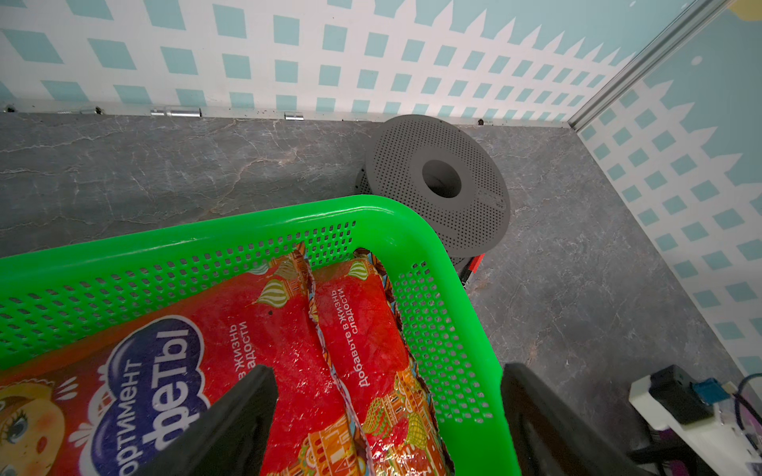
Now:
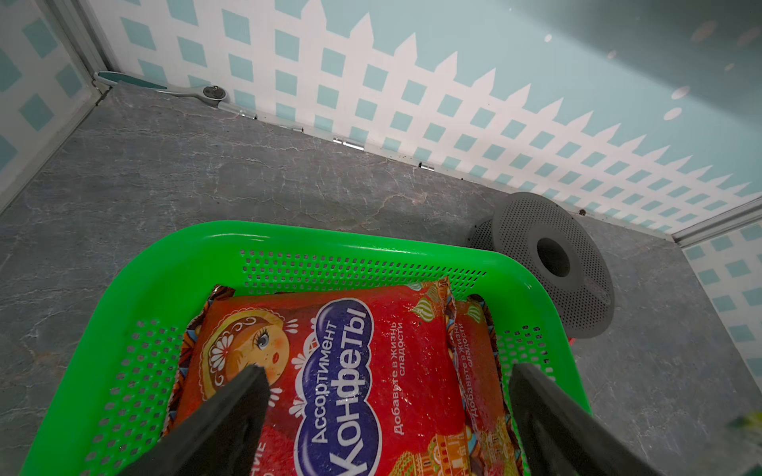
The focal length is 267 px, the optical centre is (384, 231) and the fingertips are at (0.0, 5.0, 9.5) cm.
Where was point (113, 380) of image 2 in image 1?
out of view
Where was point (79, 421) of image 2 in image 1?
out of view
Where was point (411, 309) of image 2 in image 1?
[255, 299]
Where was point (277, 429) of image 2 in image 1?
out of view
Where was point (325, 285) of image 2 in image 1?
[132, 311]
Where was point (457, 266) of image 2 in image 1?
[313, 227]
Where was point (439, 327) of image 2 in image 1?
[298, 307]
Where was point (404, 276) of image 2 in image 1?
[241, 262]
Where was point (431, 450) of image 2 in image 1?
[303, 456]
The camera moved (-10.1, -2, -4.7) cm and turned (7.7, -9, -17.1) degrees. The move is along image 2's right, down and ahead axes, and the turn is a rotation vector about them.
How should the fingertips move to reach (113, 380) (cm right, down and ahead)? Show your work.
In image 1: out of view, so can't triangulate
Depth ≈ 16.1 cm
Right of the camera ≈ -16.4 cm
Down from the camera ≈ 8.4 cm
Offset = (right, down, depth) - fingertips = (-16.4, 8.4, 16.1) - (0.0, 5.0, 9.5) = (-16.4, 3.4, 6.6) cm
If I closed now, would that point be between the fingertips? no
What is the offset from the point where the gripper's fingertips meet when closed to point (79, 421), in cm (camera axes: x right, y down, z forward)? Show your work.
In image 1: out of view, so can't triangulate
Depth ≈ 14.2 cm
Right of the camera ≈ -16.3 cm
Down from the camera ≈ 9.5 cm
Offset = (right, down, depth) - fingertips = (-16.3, 9.5, 14.2) - (0.0, 5.0, 9.5) = (-16.3, 4.5, 4.7) cm
If I closed now, would that point be between the fingertips? no
